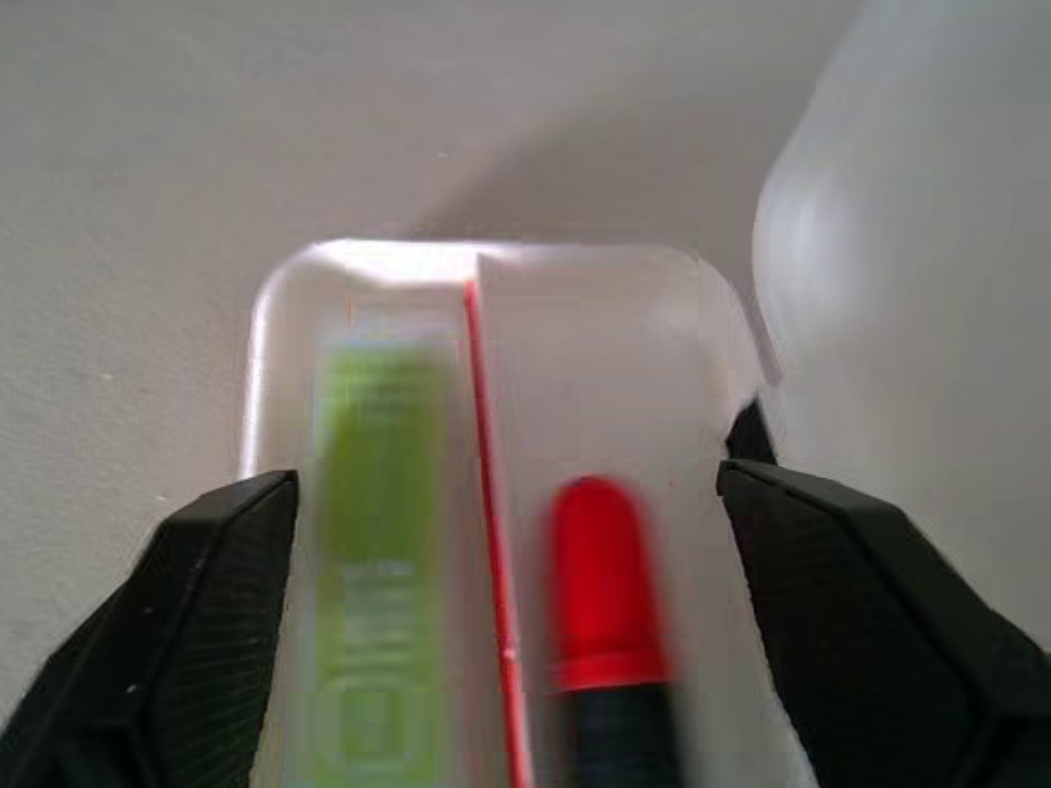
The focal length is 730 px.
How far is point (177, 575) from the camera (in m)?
0.07
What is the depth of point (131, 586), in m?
0.07
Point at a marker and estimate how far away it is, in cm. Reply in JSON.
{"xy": [616, 675], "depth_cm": 11.2}
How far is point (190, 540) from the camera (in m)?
0.07
